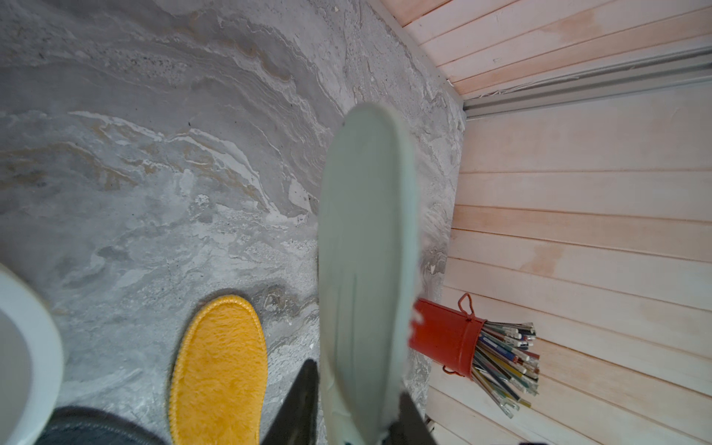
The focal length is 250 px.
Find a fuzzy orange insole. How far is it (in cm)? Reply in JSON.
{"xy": [218, 383], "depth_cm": 20.2}
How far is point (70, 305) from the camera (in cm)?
14.0
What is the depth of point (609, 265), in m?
0.43
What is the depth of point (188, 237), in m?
0.18
